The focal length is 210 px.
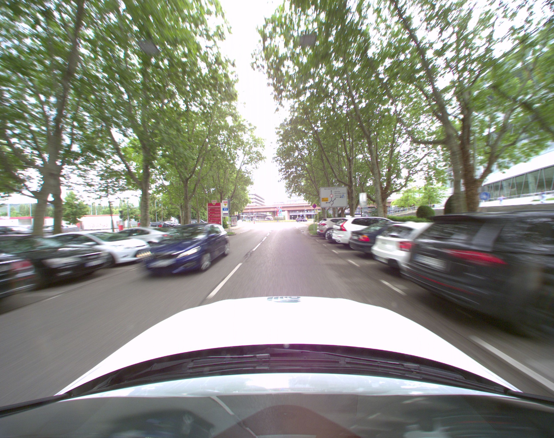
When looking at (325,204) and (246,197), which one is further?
(246,197)

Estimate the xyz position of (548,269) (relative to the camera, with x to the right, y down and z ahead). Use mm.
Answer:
(3352, 636, 2592)

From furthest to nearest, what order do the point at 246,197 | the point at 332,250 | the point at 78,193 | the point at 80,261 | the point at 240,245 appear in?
the point at 246,197 → the point at 78,193 → the point at 240,245 → the point at 332,250 → the point at 80,261

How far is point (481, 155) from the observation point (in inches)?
874

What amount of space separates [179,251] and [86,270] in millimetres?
2617

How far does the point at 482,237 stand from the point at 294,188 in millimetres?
32900

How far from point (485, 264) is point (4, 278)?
7818 mm

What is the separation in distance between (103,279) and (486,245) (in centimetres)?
872

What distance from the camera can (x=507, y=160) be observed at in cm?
1996

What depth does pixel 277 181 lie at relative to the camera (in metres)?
29.3

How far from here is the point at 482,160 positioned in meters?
22.0

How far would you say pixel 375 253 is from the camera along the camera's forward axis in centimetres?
594

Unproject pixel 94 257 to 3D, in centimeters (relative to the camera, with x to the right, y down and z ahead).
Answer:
(-552, 116, 614)

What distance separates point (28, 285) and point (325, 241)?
12.5 meters

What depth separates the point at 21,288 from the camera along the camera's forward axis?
4.03 m

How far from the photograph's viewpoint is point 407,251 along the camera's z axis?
4.09m

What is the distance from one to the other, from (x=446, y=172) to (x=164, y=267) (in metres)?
31.7

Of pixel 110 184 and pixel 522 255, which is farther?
pixel 110 184

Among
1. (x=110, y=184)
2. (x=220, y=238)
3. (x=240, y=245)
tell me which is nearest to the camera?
(x=220, y=238)

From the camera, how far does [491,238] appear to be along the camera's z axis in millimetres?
2792

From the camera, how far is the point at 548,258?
268 centimetres

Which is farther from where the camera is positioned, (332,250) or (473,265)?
(332,250)

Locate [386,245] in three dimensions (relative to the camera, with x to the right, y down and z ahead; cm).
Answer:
(285, 75, 561)
